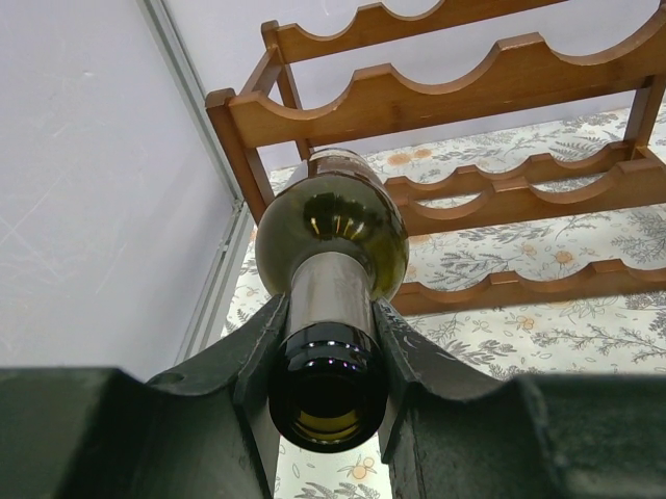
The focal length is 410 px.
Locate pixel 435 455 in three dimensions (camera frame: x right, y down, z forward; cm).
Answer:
(1.5, 3.1, 6.1)

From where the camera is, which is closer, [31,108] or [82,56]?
[31,108]

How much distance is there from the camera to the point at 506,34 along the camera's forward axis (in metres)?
0.588

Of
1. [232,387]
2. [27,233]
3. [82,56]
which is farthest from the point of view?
[82,56]

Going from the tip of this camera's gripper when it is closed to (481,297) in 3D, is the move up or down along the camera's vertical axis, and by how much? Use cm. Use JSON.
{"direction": "down", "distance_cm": 2.7}

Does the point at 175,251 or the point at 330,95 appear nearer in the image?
the point at 175,251

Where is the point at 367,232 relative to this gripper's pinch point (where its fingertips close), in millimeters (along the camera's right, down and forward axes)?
(16, -28, 18)

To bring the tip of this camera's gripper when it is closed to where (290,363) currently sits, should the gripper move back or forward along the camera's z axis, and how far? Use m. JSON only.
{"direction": "back", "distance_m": 0.052}

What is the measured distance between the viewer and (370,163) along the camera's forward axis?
27.86 inches

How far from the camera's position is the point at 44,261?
0.363m

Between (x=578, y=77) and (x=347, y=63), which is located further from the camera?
(x=347, y=63)

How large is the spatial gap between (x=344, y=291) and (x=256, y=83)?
30.0 centimetres

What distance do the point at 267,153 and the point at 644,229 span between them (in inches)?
22.78

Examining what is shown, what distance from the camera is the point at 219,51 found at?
0.618 meters

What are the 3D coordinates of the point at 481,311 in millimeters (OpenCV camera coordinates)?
(155, 62, 428)

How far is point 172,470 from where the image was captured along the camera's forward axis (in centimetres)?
5.2

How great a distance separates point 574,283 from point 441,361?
1.243ft

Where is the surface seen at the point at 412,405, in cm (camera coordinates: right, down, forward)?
(1.5, 2.9, 7.6)

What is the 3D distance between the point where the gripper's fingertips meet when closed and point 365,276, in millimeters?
18

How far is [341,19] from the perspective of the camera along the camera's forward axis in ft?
1.908

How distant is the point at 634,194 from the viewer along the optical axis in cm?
32.1

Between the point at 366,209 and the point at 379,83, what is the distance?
0.481 feet

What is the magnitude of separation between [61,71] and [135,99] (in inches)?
4.52

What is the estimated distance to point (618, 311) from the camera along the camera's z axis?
15.43 inches

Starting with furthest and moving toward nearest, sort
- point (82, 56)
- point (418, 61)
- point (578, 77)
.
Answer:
1. point (418, 61)
2. point (82, 56)
3. point (578, 77)

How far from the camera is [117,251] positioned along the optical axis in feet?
1.495

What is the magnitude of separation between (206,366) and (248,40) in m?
0.635
